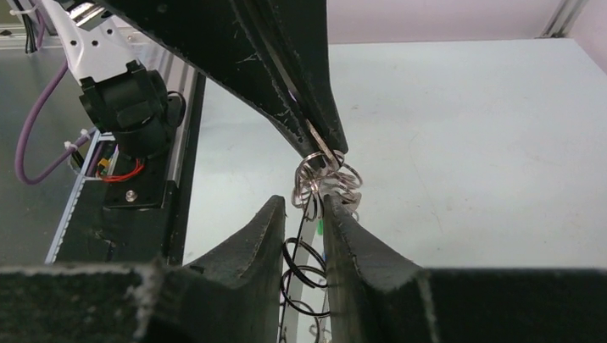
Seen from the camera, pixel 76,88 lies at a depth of 0.594 metres.
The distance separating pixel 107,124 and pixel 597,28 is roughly 0.834 metres.
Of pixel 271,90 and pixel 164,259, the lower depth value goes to pixel 271,90.
